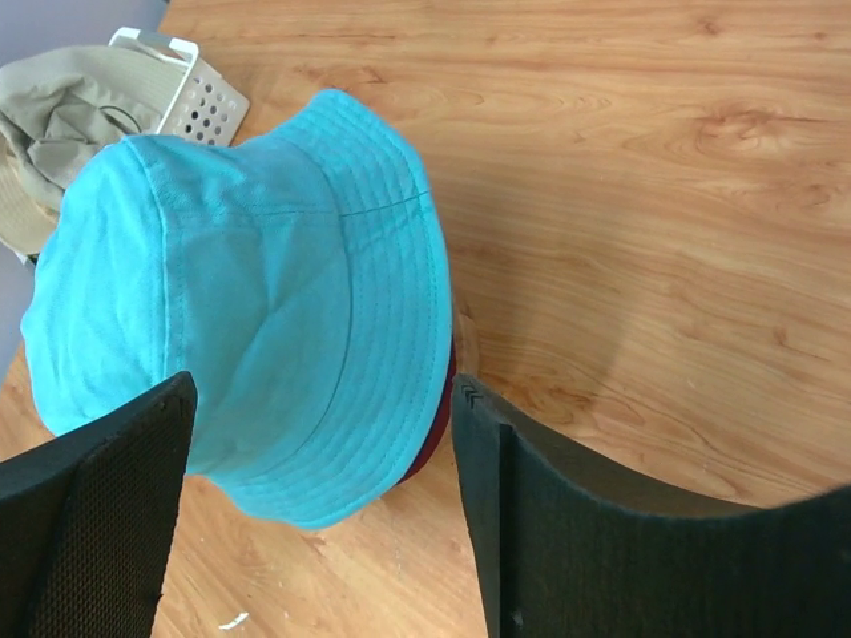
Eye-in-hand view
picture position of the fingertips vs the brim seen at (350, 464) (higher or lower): higher
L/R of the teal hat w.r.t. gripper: left
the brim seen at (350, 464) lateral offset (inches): 0.3 right
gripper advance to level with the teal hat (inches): 3.1
